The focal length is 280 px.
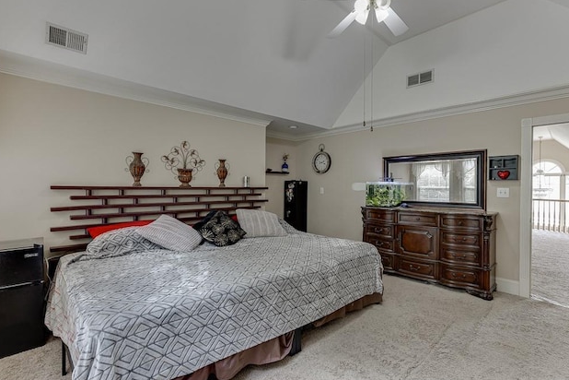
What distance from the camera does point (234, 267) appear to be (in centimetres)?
224

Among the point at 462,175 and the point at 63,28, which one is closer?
the point at 63,28

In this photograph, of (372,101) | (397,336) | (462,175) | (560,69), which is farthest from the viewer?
(372,101)

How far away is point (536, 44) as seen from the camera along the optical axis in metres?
3.19

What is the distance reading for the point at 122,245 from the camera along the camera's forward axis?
2582mm

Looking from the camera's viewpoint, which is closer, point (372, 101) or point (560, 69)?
point (560, 69)

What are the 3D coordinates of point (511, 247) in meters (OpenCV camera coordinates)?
(2.77, 0.70, 3.46)

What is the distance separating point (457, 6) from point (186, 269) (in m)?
4.28

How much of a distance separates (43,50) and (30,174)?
1153 millimetres

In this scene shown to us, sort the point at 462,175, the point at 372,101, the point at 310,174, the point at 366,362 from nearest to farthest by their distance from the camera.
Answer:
1. the point at 366,362
2. the point at 462,175
3. the point at 372,101
4. the point at 310,174

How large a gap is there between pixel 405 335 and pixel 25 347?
10.2 ft

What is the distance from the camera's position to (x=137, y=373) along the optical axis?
139 cm

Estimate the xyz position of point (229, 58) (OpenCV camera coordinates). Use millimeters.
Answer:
(-633, -1512, 3199)

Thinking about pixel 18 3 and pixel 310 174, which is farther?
pixel 310 174

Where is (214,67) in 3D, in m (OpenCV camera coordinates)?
(-0.81, -1.42, 3.22)

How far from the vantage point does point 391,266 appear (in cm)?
401

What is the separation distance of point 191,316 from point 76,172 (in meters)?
2.30

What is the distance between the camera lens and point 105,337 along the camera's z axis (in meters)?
1.31

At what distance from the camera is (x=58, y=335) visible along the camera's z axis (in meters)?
1.96

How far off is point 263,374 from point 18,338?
1935mm

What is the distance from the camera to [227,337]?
1.73m

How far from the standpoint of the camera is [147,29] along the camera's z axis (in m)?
2.60

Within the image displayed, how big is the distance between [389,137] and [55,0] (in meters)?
4.27
